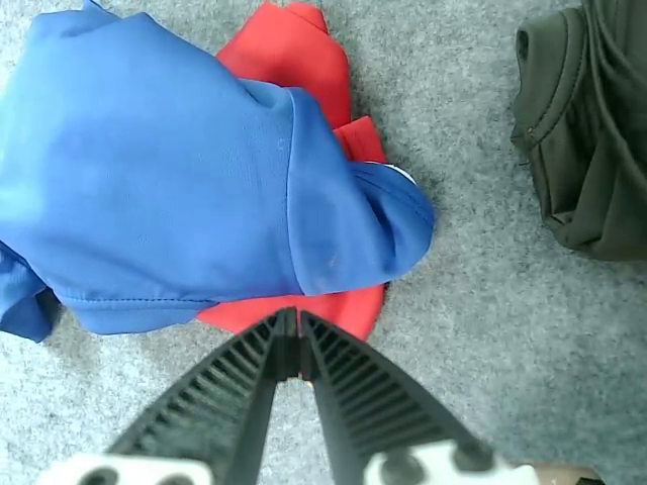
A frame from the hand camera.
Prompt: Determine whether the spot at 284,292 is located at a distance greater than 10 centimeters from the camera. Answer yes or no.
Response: Yes.

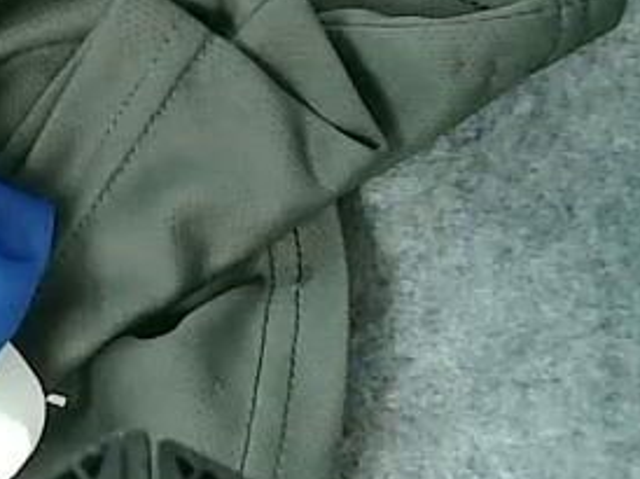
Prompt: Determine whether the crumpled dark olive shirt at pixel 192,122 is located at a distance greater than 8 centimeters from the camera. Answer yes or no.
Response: Yes.

